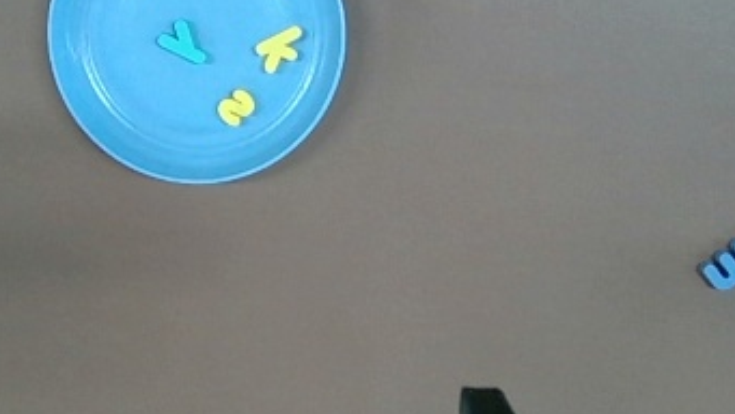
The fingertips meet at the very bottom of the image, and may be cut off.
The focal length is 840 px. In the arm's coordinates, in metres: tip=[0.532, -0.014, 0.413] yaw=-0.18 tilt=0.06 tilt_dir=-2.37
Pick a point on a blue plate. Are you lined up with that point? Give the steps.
Blue plate: at (199, 11)
Going straight down, the gripper lands at: (276, 99)
Gap right in the image ≈ -0.051 m
Gap up in the image ≈ 0.061 m
Image right, in the arm's axes = (cos(yaw), sin(yaw)) = (cos(-0.18), sin(-0.18)) = (0.984, -0.179)
Image up, in the arm's axes = (-sin(yaw), cos(yaw)) = (0.179, 0.984)
Move = gap right × image right + gap up × image up = -0.051 × (0.984, -0.179) + 0.061 × (0.179, 0.984) = (-0.039, 0.069) m
New position = tip + move = (0.532, -0.014) + (-0.039, 0.069) = (0.493, 0.055) m
Distance to move = √((-0.039)² + 0.069²) = 0.079 m
Lined up (within 0.02 m)? 0.079 ≥ 0.02, so no
